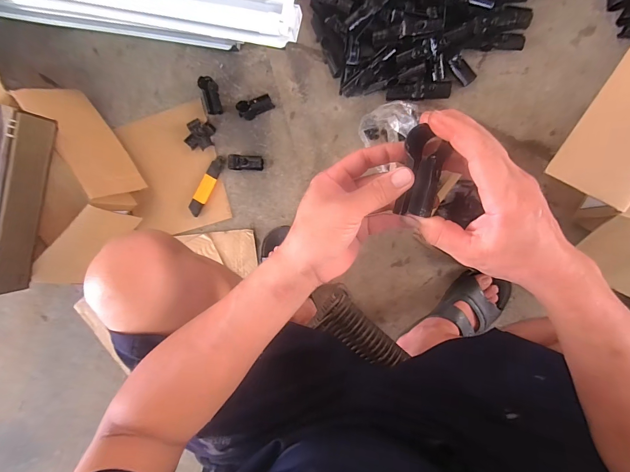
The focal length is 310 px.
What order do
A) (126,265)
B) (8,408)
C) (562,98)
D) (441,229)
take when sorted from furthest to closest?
(8,408) > (562,98) > (126,265) > (441,229)

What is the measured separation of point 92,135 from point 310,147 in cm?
49.6

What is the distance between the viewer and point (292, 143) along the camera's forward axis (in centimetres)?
72.7

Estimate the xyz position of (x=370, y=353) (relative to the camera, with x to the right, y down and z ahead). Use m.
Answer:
(0.093, 0.197, 0.521)

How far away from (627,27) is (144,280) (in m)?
0.961

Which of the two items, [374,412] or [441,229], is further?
[374,412]

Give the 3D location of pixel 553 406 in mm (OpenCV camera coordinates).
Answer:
(262, 187, 343)

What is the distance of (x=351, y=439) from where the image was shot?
39.7 cm

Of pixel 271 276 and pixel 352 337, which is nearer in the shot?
pixel 271 276

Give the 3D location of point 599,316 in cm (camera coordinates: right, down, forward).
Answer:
(22.5, 6.4, 24.7)

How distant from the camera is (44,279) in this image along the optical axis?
754 mm

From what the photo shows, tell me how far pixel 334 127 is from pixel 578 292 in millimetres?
567

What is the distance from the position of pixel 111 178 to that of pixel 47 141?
0.133 m

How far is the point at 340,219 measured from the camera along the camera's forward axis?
0.263m

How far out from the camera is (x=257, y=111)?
72.2 cm

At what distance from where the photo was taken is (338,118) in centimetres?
70.6

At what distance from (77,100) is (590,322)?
3.360 ft

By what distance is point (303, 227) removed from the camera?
27.4cm

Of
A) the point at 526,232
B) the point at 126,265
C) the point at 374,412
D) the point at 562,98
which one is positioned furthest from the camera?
the point at 562,98

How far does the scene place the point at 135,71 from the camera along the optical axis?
77.5 centimetres

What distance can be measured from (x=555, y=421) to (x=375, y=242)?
44.3cm

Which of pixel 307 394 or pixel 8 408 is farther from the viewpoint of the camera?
pixel 8 408

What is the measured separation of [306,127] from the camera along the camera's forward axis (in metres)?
0.718
